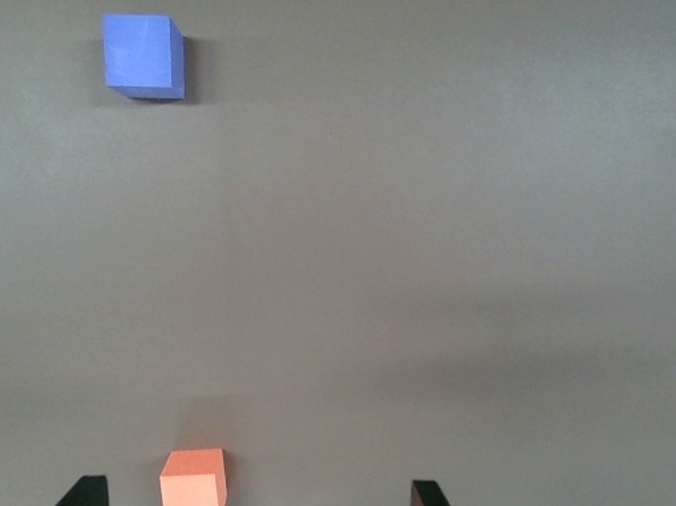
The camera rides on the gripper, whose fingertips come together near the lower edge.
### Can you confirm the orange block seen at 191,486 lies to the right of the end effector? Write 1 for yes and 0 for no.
0

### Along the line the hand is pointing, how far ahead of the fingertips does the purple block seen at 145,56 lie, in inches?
12.7 in

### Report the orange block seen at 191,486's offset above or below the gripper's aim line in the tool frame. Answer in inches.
down 7.2 in

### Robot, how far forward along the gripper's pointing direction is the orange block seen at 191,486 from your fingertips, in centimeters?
37.0 cm

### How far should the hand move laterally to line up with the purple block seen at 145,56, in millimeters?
left 122 mm

